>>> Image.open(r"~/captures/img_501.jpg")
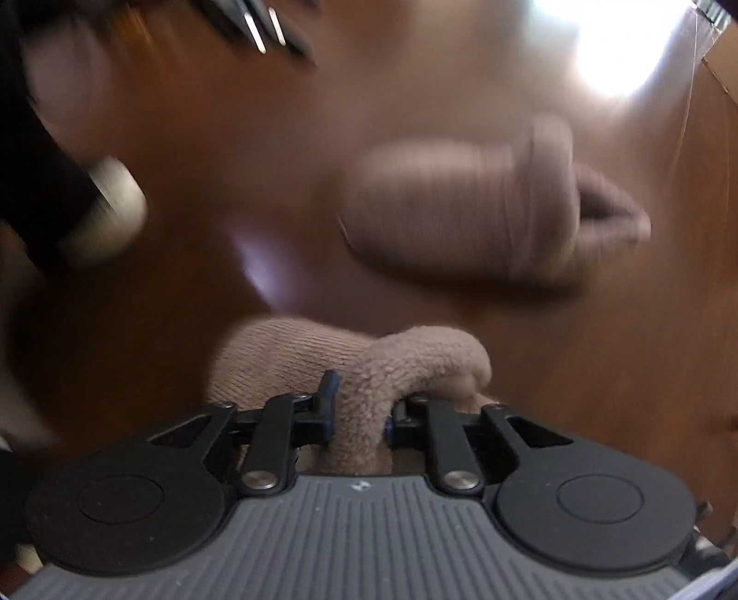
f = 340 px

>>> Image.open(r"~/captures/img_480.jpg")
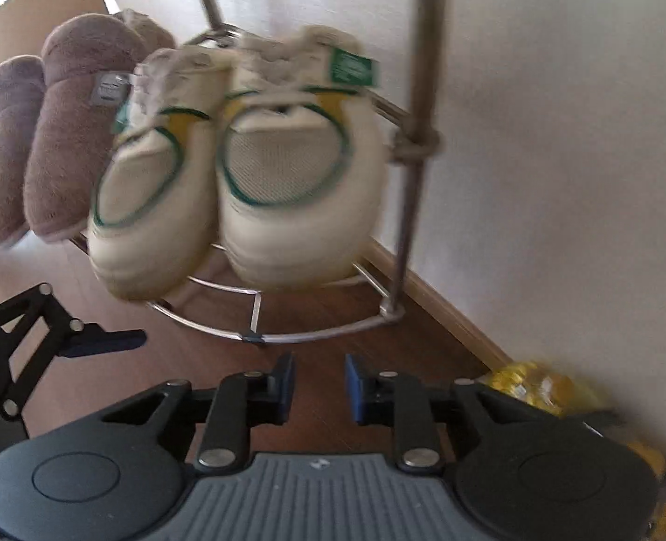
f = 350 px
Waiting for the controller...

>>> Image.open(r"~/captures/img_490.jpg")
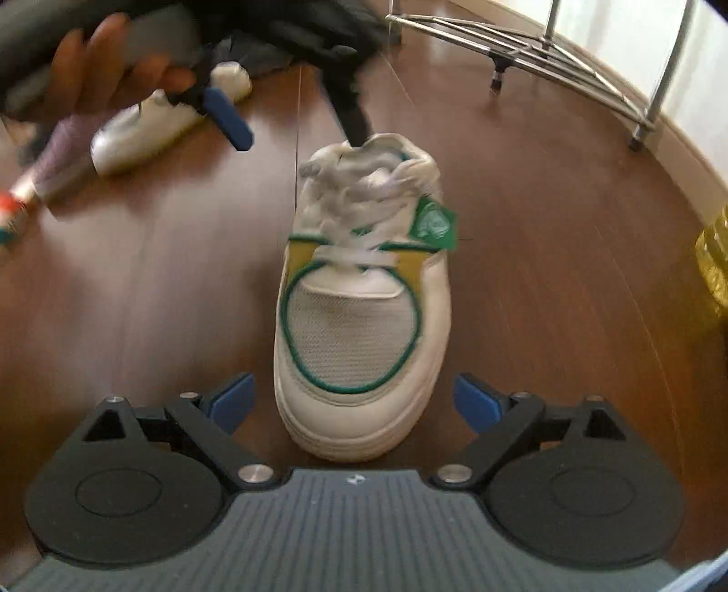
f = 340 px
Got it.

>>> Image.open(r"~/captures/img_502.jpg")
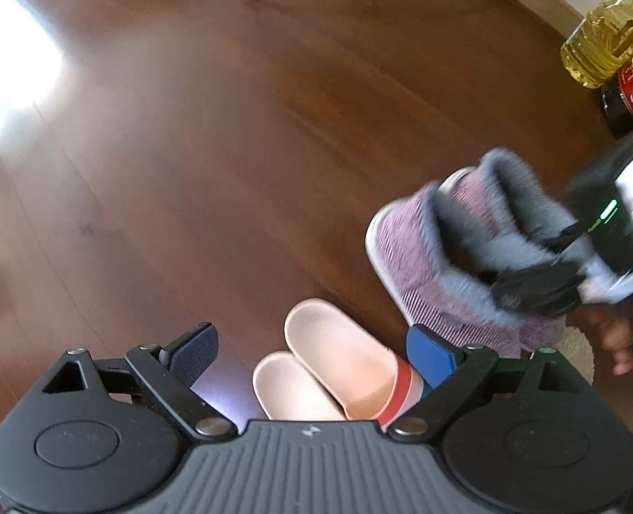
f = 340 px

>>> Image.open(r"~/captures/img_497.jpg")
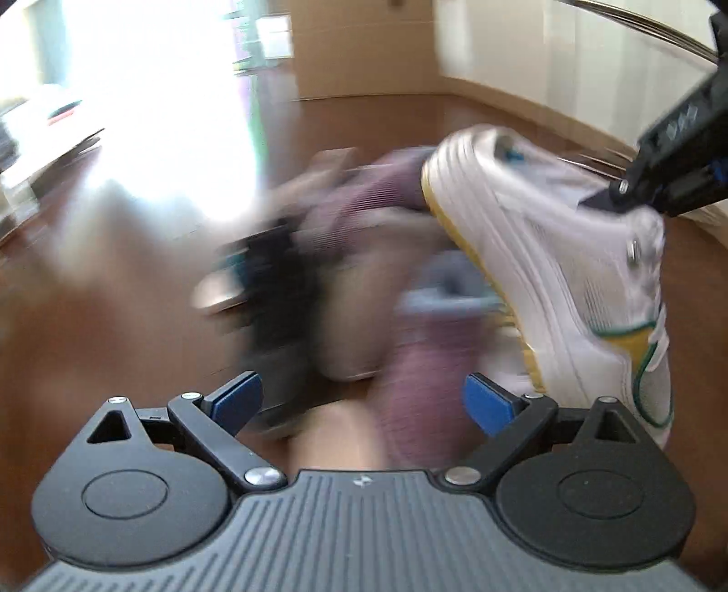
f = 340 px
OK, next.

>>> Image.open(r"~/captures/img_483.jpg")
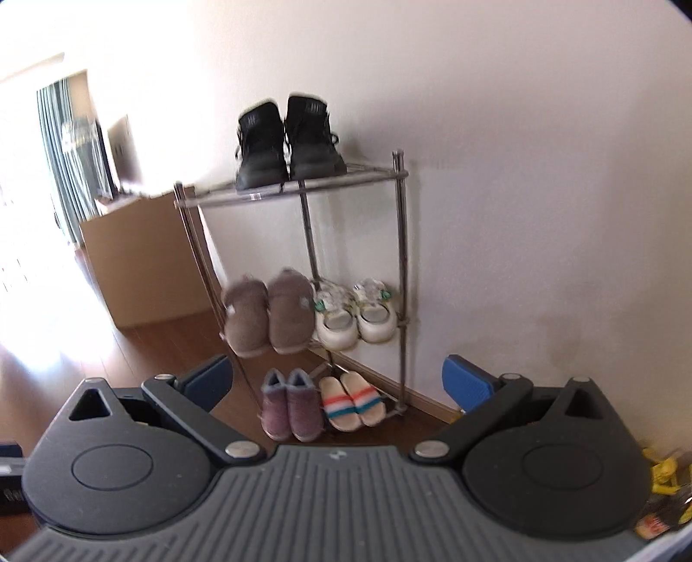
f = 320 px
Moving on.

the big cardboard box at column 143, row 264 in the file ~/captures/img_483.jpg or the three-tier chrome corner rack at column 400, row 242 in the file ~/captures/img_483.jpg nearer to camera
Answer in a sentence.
From the camera's viewpoint, the closer of the big cardboard box at column 143, row 264 in the file ~/captures/img_483.jpg and the three-tier chrome corner rack at column 400, row 242 in the file ~/captures/img_483.jpg is the three-tier chrome corner rack.

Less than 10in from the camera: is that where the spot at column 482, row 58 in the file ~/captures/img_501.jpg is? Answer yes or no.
no

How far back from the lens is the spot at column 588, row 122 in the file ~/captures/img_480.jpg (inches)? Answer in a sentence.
From the look of it, the spot at column 588, row 122 in the file ~/captures/img_480.jpg is 7.6in from the camera.

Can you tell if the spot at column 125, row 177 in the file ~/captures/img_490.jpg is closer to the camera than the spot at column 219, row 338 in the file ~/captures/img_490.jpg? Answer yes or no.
no

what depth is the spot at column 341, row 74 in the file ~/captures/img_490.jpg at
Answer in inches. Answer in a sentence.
Measured from the camera, the spot at column 341, row 74 in the file ~/captures/img_490.jpg is 4.6in away.

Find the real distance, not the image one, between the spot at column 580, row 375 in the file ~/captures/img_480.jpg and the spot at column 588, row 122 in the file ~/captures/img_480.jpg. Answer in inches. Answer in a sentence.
Between the spot at column 580, row 375 in the file ~/captures/img_480.jpg and the spot at column 588, row 122 in the file ~/captures/img_480.jpg, the distance is 13.9in.

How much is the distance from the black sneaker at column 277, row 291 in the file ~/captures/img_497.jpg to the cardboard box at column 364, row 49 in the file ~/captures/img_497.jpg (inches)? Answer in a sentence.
The actual distance between the black sneaker at column 277, row 291 in the file ~/captures/img_497.jpg and the cardboard box at column 364, row 49 in the file ~/captures/img_497.jpg is close to 53.9in.

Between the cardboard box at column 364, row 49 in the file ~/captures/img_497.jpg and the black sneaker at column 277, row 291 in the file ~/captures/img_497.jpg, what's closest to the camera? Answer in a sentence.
For the cardboard box at column 364, row 49 in the file ~/captures/img_497.jpg versus the black sneaker at column 277, row 291 in the file ~/captures/img_497.jpg, closer to the camera is the black sneaker.

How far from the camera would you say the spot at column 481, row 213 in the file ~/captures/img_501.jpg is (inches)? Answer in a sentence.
Seen from the camera, the spot at column 481, row 213 in the file ~/captures/img_501.jpg lies at a depth of 10.2in.

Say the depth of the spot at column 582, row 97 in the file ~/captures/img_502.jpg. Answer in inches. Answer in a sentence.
The z-distance from the camera to the spot at column 582, row 97 in the file ~/captures/img_502.jpg is 16.3in.

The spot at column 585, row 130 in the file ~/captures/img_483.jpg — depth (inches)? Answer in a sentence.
From the look of it, the spot at column 585, row 130 in the file ~/captures/img_483.jpg is 15.2in from the camera.

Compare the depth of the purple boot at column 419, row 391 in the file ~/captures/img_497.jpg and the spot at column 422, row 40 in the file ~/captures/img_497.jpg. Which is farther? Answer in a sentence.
Of the purple boot at column 419, row 391 in the file ~/captures/img_497.jpg and the spot at column 422, row 40 in the file ~/captures/img_497.jpg, the one sitting further away is the spot at column 422, row 40 in the file ~/captures/img_497.jpg.

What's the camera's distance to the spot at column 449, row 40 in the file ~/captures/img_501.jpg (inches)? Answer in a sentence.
From the lens, the spot at column 449, row 40 in the file ~/captures/img_501.jpg is about 15.9in away.

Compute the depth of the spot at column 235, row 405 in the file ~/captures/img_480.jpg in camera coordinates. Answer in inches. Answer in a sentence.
From where the picture was taken, the spot at column 235, row 405 in the file ~/captures/img_480.jpg is about 2.9in away.

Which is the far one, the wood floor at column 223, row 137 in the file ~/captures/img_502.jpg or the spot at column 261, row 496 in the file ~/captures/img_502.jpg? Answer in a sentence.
Between the spot at column 261, row 496 in the file ~/captures/img_502.jpg and the wood floor at column 223, row 137 in the file ~/captures/img_502.jpg, the one that lies farther from the camera is the wood floor at column 223, row 137 in the file ~/captures/img_502.jpg.

